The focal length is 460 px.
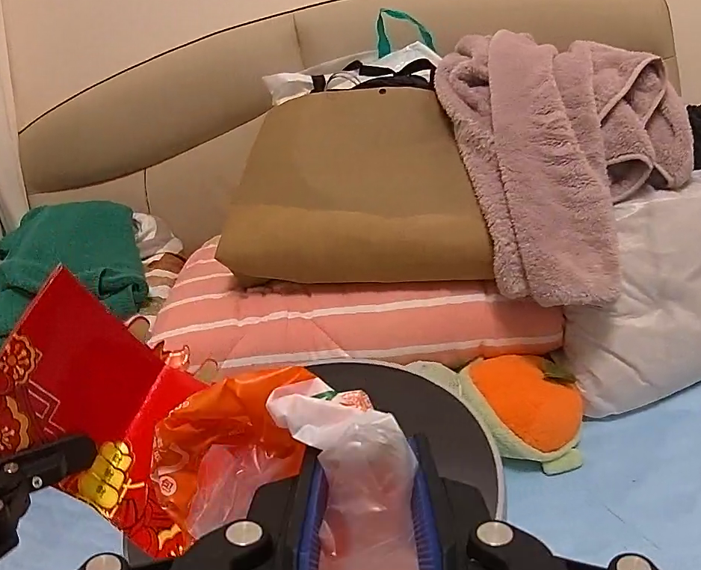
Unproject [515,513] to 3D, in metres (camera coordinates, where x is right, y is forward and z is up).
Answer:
(0.191, 0.462, -0.261)

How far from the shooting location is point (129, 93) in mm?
956

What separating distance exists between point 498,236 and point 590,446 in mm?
300

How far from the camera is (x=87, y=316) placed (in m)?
0.18

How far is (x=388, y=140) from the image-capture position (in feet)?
2.12

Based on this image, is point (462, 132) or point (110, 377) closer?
point (110, 377)

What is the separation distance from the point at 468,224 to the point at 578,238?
0.13m

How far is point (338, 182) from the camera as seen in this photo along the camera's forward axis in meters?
0.61

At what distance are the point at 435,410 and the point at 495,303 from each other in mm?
312

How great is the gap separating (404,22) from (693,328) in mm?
739

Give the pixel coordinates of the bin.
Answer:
[472, 428]

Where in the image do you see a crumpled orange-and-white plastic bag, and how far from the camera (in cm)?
(368,495), 9.9 cm

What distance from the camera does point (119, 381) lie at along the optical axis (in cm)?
19.9

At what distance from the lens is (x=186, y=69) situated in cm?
93.0

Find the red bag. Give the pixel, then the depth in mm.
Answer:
[69,360], 176 mm

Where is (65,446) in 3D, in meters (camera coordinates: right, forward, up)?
(-0.130, 0.169, -0.069)

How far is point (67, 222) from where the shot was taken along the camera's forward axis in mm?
832

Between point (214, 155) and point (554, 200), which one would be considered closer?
point (554, 200)

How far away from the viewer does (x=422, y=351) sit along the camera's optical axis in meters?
0.57

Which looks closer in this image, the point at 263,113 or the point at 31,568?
the point at 31,568
